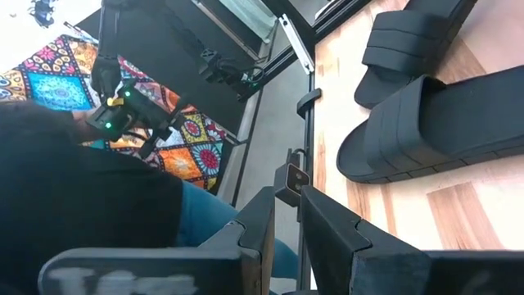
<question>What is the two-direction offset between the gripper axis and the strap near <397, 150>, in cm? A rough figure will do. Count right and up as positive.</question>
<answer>(12, -3)</answer>
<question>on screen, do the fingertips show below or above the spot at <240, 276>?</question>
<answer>above</answer>
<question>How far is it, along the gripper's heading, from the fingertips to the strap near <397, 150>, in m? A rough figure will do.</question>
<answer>0.14</answer>
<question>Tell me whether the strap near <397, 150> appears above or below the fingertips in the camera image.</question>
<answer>above</answer>
